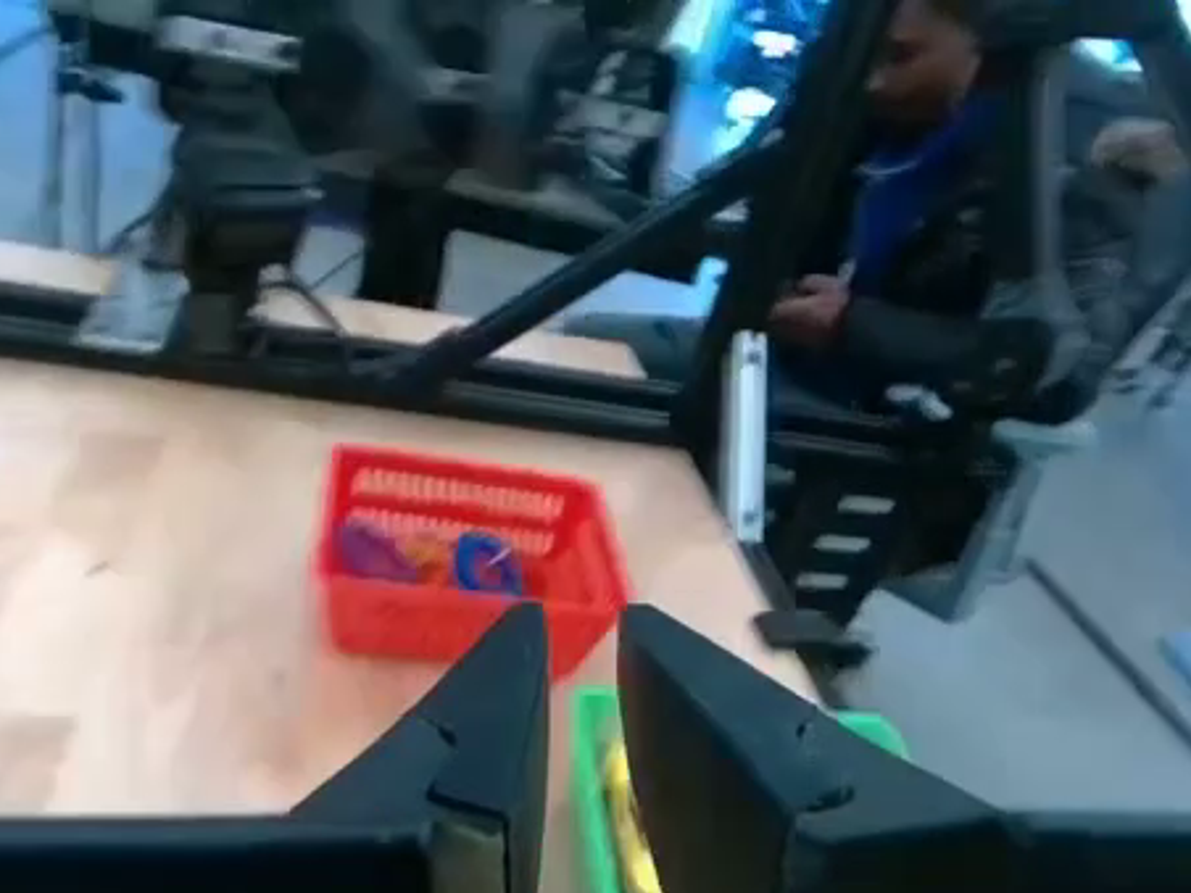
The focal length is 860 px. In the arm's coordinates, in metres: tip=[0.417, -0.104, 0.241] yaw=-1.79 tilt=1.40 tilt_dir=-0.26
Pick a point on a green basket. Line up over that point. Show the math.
Green basket: at (596, 699)
Going straight down, the gripper lands: below the image
Error right in the image ≈ 0.070 m
Error up in the image ≈ 0.177 m
Image right, in the arm's axes = (cos(yaw), sin(yaw)) = (cos(-1.79), sin(-1.79)) = (-0.217, -0.976)
Image up, in the arm's axes = (-sin(yaw), cos(yaw)) = (0.976, -0.217)
Move = error right * image right + error up * image up = 0.070 * (-0.217, -0.976) + 0.177 * (0.976, -0.217) = (0.158, -0.107) m
Target = tip + move = (0.417, -0.104) + (0.158, -0.107) = (0.575, -0.211) m
Length of the move = sqrt(0.158^2 + (-0.107)^2) = 0.191 m
Lined up already (within 0.02 m)? 0.191 >= 0.02, so no
